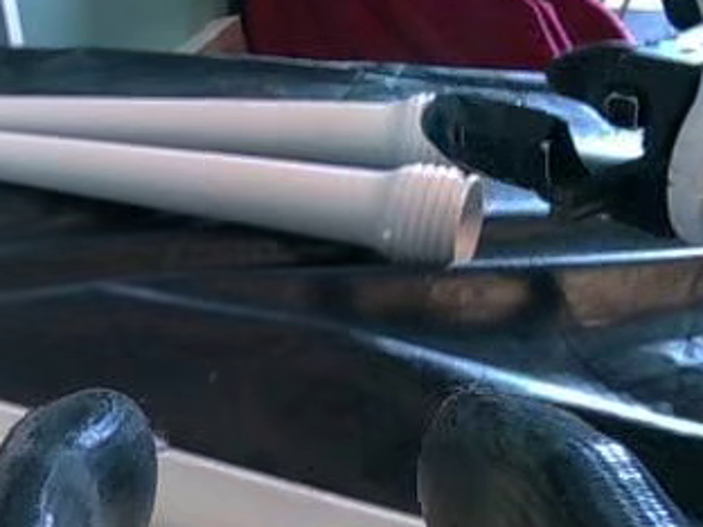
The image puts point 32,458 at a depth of 3.0 inches.
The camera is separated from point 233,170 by 17.1 inches.
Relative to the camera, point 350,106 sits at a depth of 20.2 inches.
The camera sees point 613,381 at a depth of 13.6 inches.
